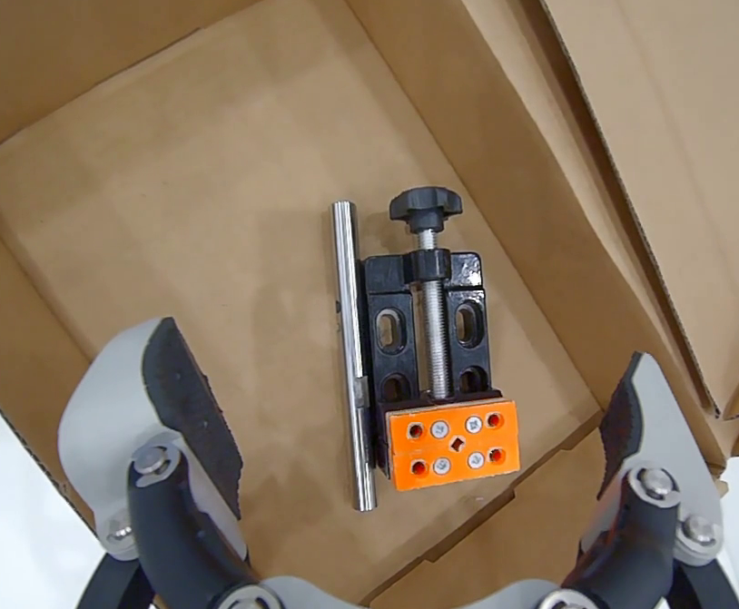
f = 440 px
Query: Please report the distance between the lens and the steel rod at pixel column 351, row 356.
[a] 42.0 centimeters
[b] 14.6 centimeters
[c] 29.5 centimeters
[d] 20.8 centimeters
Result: d
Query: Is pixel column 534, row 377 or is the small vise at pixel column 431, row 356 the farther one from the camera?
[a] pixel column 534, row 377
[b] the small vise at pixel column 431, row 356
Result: a
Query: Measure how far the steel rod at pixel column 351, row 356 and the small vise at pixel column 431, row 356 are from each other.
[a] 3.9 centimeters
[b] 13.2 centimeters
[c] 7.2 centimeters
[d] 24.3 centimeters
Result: a
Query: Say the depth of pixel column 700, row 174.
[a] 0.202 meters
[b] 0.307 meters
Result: a
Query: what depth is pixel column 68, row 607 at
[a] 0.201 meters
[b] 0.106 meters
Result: a
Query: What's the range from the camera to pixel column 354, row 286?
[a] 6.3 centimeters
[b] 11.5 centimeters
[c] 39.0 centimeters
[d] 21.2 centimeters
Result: d
